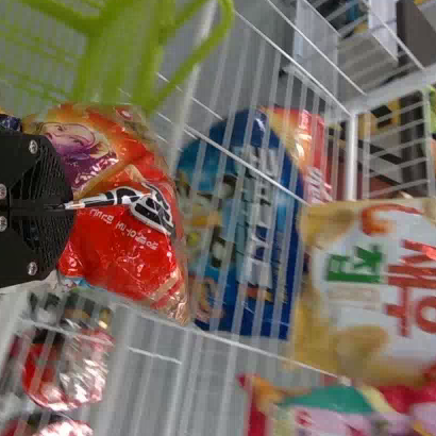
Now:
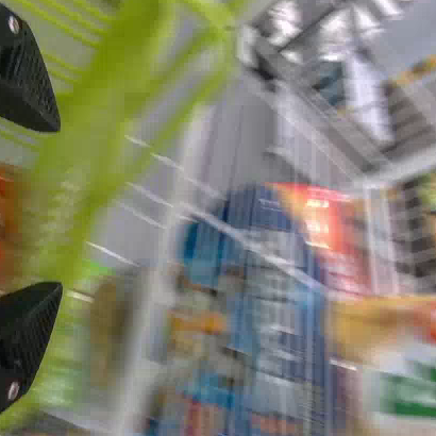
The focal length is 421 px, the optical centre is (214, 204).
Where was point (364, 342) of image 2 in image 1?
[319, 233]
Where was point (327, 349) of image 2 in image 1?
[297, 240]
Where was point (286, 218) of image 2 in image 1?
[276, 138]
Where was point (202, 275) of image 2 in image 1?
[203, 183]
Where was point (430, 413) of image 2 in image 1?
[359, 279]
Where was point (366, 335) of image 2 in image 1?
[325, 229]
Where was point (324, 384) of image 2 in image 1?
[293, 265]
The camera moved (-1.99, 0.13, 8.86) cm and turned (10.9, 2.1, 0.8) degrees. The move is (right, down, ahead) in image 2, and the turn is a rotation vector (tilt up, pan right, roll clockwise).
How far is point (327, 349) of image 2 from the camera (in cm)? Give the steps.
Match in image 1: (297, 240)
Lens distortion: small
Without the rotation = (297, 240) rotated by (-10.9, -2.1, -0.8) degrees = (285, 321)
Shift in x = 285 - 327 = -42 px
Pixels from centre = 285 - 214 = 71 px
Depth = (focal length * move right - pixels from centre * move ahead) / shift = (421 * (-1.99) - 71 * 8.86) / (-42) = (-837.79 - 629.06) / (-42) = -1466.85 / (-42) = 34.9 cm
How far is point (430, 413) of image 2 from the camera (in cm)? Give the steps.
Match in image 1: (359, 279)
Lens distortion: small
Without the rotation = (359, 279) rotated by (-10.9, -2.1, -0.8) degrees = (351, 362)
Shift in x = 351 - 430 = -79 px
Pixels from centre = 351 - 214 = 137 px
Depth = (focal length * move right - pixels from centre * move ahead) / shift = (421 * (-1.99) - 137 * 8.86) / (-79) = (-837.79 - 1213.82) / (-79) = -2051.61 / (-79) = 26.0 cm
